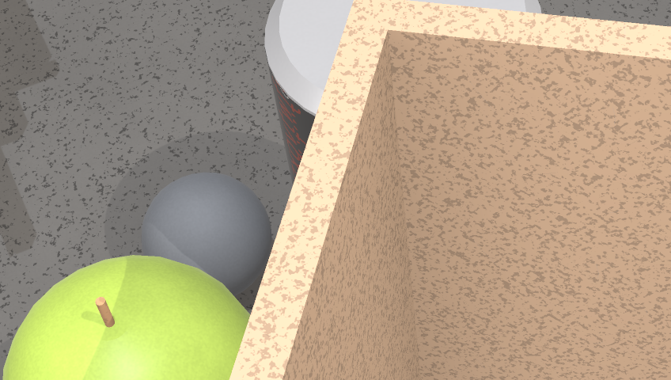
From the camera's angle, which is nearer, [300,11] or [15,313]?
[300,11]

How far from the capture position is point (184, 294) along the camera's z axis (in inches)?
13.28

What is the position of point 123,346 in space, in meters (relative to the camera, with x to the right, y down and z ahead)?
(-0.053, 0.039, 0.324)

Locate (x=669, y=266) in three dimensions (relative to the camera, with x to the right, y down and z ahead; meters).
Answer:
(0.070, 0.016, 0.273)

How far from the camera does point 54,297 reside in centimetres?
34.1

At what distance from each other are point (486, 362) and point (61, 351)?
0.348ft

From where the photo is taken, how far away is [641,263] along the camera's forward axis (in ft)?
0.90

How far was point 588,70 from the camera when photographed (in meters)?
0.23

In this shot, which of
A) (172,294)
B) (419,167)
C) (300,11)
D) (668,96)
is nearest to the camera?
(668,96)

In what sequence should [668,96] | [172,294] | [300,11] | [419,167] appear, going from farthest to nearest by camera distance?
[172,294], [300,11], [419,167], [668,96]

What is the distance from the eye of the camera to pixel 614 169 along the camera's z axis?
252 millimetres

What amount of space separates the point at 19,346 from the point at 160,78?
0.16 m

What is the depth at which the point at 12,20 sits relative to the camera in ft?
1.63

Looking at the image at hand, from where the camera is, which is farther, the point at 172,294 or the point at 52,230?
the point at 52,230

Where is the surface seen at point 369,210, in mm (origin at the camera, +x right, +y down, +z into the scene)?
(6, 4, 242)

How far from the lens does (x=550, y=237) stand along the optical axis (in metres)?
0.28

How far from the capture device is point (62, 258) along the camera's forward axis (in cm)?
42.5

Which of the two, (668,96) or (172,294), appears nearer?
(668,96)

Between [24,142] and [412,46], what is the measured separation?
25.2 cm

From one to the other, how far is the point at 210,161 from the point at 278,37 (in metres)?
0.14

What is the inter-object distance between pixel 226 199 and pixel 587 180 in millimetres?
152

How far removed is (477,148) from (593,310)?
0.06m

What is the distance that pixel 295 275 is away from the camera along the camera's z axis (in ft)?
0.68
